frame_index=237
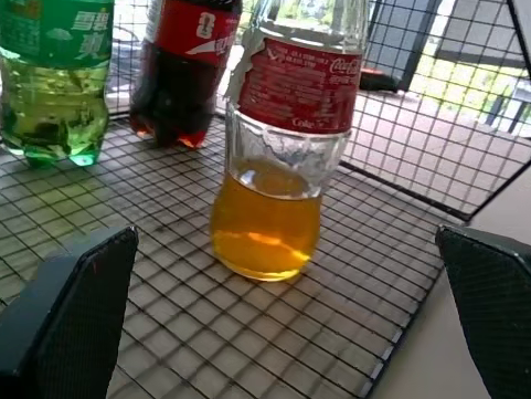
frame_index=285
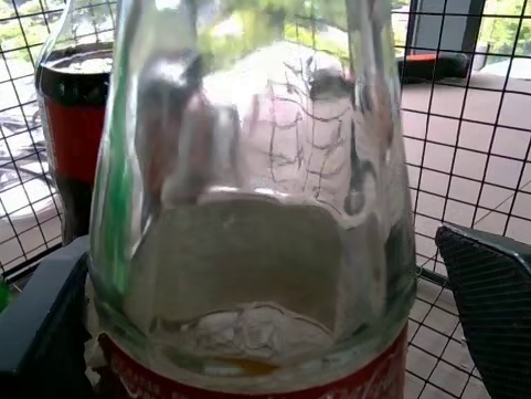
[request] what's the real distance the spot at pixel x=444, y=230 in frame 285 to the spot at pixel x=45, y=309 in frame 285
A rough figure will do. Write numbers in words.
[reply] Eight centimetres.
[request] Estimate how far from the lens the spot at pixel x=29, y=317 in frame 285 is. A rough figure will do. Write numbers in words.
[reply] Six centimetres.
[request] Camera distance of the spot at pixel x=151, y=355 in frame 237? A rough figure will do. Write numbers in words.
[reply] Sixteen centimetres.
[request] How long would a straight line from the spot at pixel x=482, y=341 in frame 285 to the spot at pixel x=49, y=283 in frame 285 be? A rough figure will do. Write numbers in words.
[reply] Eight centimetres.
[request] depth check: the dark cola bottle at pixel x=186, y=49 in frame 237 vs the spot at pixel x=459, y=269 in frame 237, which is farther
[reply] The dark cola bottle at pixel x=186, y=49 in frame 237.
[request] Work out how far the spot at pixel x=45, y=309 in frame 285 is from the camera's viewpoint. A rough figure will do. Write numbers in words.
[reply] Six centimetres.
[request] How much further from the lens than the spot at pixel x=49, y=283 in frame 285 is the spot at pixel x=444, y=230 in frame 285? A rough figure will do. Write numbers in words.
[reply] Three centimetres.
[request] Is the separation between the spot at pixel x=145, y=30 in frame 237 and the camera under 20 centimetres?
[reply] No.
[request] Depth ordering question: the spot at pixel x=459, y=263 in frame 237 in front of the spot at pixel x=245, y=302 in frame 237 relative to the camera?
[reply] Yes.
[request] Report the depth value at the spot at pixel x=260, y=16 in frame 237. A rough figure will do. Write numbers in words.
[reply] Eighteen centimetres.
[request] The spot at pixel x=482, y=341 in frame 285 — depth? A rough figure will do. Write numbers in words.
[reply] Eight centimetres.
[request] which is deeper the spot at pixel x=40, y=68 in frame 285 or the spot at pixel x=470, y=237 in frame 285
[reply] The spot at pixel x=40, y=68 in frame 285.
